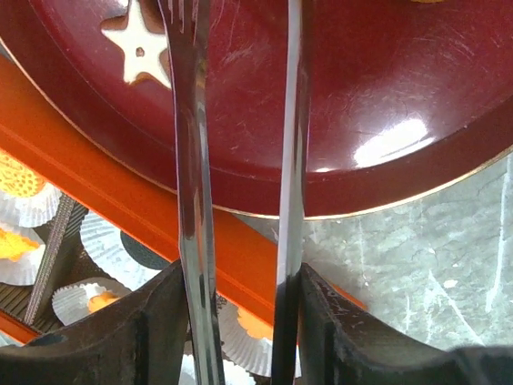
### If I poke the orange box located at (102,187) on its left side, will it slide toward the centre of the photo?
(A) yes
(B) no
A

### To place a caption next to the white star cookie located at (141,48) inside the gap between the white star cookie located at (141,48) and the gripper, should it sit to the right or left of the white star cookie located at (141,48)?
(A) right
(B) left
A

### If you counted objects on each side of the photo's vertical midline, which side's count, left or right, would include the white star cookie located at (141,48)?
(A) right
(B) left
B

